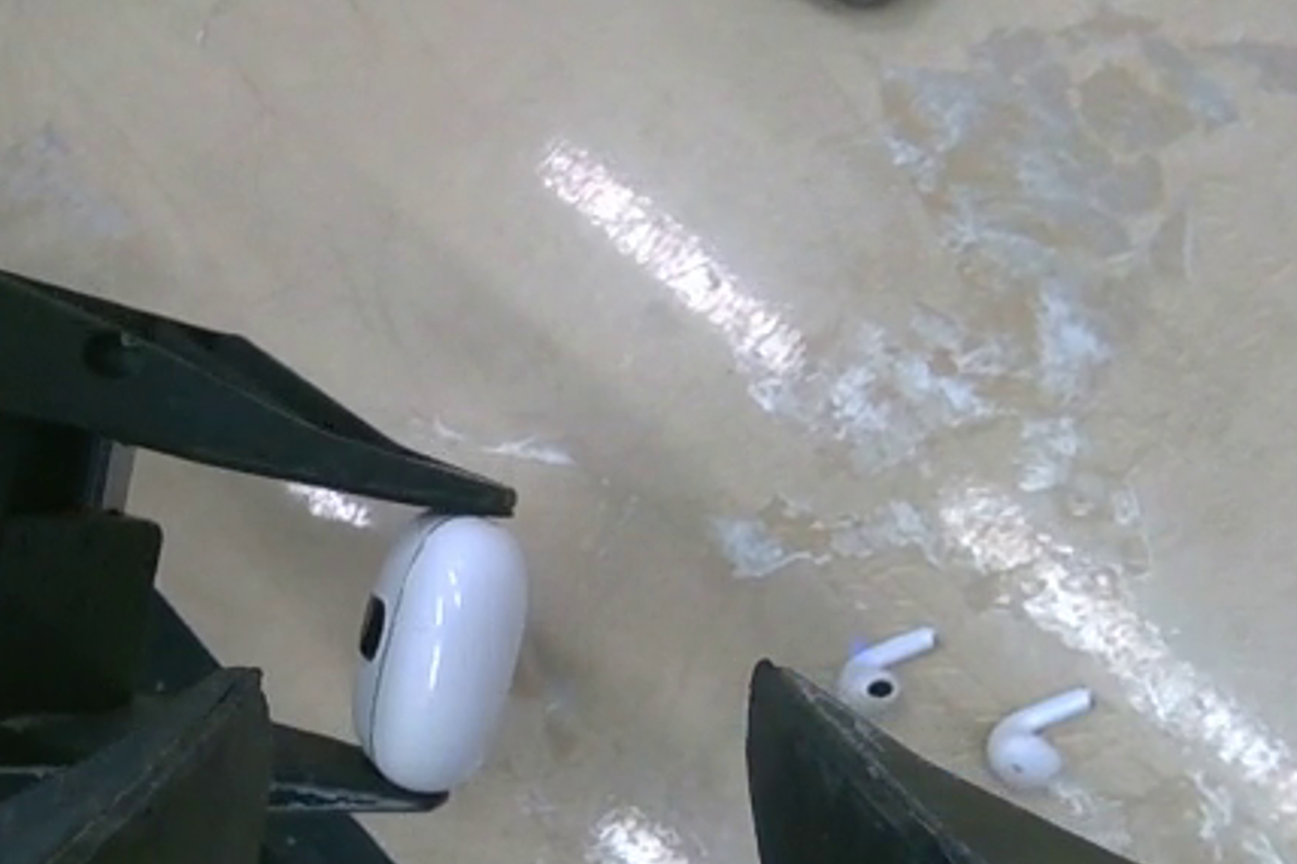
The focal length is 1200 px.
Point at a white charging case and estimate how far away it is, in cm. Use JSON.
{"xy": [440, 641], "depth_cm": 21.7}
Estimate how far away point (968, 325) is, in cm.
32.6
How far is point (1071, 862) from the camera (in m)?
0.084
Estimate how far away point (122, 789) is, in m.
0.099
